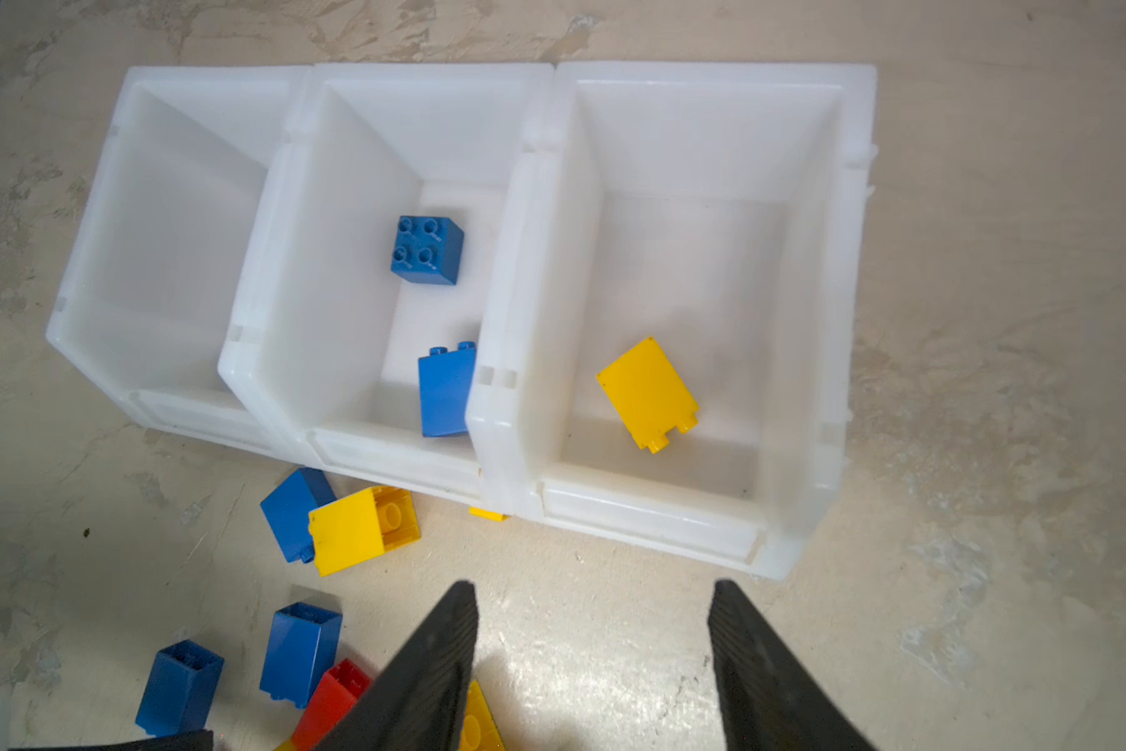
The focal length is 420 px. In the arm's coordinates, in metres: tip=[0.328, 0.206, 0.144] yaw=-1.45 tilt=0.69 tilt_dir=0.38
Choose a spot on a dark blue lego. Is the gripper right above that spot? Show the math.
Dark blue lego: at (181, 684)
Going straight down, the gripper lands at: (634, 538)
Error right in the picture: about -0.261 m
Error up in the picture: about -0.085 m
Picture right, in the arm's axes = (cos(yaw), sin(yaw)) = (cos(-1.45), sin(-1.45)) = (0.121, -0.993)
Picture up, in the arm's axes = (-sin(yaw), cos(yaw)) = (0.993, 0.121)
Move = error right * picture right + error up * picture up = -0.261 * (0.121, -0.993) + (-0.085) * (0.993, 0.121) = (-0.116, 0.249) m
Target = tip + move = (0.328, 0.206) + (-0.116, 0.249) = (0.212, 0.455) m
Distance to move = sqrt((-0.116)^2 + 0.249^2) = 0.275 m
Lined up (within 0.02 m)? 0.275 >= 0.02, so no
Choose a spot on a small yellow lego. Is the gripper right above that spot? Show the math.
Small yellow lego: at (644, 387)
Going straight down, the gripper lands at: (634, 538)
Error right in the picture: about 0.006 m
Error up in the picture: about 0.062 m
Picture right, in the arm's axes = (cos(yaw), sin(yaw)) = (cos(-1.45), sin(-1.45)) = (0.121, -0.993)
Picture up, in the arm's axes = (-sin(yaw), cos(yaw)) = (0.993, 0.121)
Move = error right * picture right + error up * picture up = 0.006 * (0.121, -0.993) + 0.062 * (0.993, 0.121) = (0.062, 0.002) m
Target = tip + move = (0.328, 0.206) + (0.062, 0.002) = (0.390, 0.208) m
Distance to move = sqrt(0.062^2 + 0.002^2) = 0.062 m
Lined up (within 0.02 m)? 0.062 >= 0.02, so no
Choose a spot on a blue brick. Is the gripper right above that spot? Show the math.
Blue brick: at (302, 645)
Going straight down, the gripper lands at: (634, 538)
Error right in the picture: about -0.184 m
Error up in the picture: about -0.060 m
Picture right, in the arm's axes = (cos(yaw), sin(yaw)) = (cos(-1.45), sin(-1.45)) = (0.121, -0.993)
Picture up, in the arm's axes = (-sin(yaw), cos(yaw)) = (0.993, 0.121)
Move = error right * picture right + error up * picture up = -0.184 * (0.121, -0.993) + (-0.060) * (0.993, 0.121) = (-0.082, 0.175) m
Target = tip + move = (0.328, 0.206) + (-0.082, 0.175) = (0.246, 0.381) m
Distance to move = sqrt((-0.082)^2 + 0.175^2) = 0.193 m
Lined up (within 0.02 m)? 0.193 >= 0.02, so no
